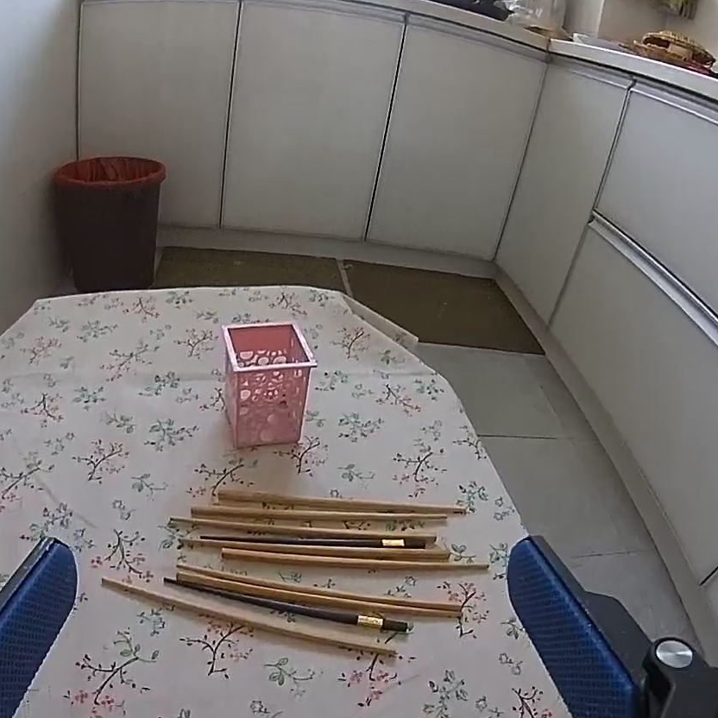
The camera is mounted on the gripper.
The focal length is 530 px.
The overall length of the pink perforated holder works out to 4.8 inches.
Between the wooden chopstick at 321,636 and the pink perforated holder, the object deeper in the scene is the pink perforated holder.
The breadth of the pink perforated holder is about 3.1 inches.
